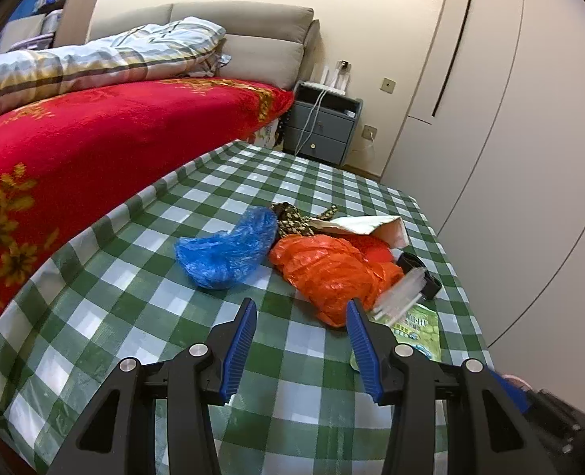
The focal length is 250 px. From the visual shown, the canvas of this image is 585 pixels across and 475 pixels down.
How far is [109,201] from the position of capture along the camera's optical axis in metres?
0.216

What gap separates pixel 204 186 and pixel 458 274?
2.170 feet

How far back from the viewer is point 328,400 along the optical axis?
0.150 meters

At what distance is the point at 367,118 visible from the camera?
4.488 ft

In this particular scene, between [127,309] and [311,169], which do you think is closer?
[127,309]

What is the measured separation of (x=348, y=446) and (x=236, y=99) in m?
0.687

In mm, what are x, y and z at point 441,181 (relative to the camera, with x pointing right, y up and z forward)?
(551, 212, 778)

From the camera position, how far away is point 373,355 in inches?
3.03

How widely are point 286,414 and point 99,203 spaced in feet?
0.862

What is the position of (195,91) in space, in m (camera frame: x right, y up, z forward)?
(-0.217, 0.321, 0.442)

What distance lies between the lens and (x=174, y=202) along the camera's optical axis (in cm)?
30.1

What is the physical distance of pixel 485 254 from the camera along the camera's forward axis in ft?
1.566

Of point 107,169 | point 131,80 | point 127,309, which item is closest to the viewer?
point 127,309

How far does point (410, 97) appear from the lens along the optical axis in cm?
123.9

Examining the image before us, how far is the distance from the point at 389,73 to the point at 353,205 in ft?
4.285

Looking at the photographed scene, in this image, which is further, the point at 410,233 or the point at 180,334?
the point at 410,233

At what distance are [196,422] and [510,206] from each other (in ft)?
2.183

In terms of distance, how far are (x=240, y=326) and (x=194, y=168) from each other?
359mm

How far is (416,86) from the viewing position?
46.72 inches

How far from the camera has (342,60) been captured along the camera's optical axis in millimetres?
1186

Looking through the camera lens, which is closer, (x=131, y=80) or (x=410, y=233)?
(x=410, y=233)

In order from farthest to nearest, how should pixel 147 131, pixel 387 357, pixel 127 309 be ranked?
pixel 147 131 > pixel 127 309 > pixel 387 357

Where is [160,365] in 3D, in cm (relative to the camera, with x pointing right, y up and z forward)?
(-4.9, -4.7, 7.2)
